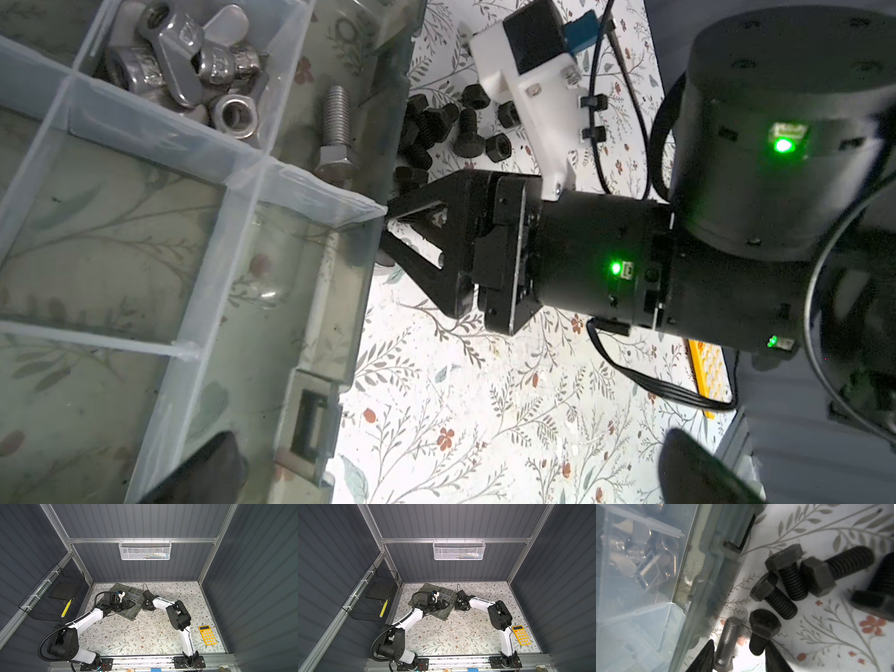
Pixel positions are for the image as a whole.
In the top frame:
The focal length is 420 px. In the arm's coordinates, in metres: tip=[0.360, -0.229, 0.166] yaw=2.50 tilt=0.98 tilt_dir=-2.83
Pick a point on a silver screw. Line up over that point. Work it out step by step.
Silver screw: pixel (334, 130)
Where the gripper would land: (240, 399)
Offset right in the image ≈ 0.029 m
Offset up in the image ≈ 0.134 m
Image right, in the arm's axes = (cos(yaw), sin(yaw)) = (cos(2.50), sin(2.50)) = (-0.801, 0.598)
Image up, in the arm's axes = (-sin(yaw), cos(yaw)) = (-0.598, -0.801)
Move = offset right × image right + offset up × image up = 0.029 × (-0.801, 0.598) + 0.134 × (-0.598, -0.801) = (-0.103, -0.090) m
New position = tip + move = (0.360, -0.229) + (-0.103, -0.090) = (0.257, -0.319) m
Distance to move = √((-0.103)² + (-0.090)²) = 0.137 m
Already lined up (within 0.02 m)? 0.137 ≥ 0.02, so no
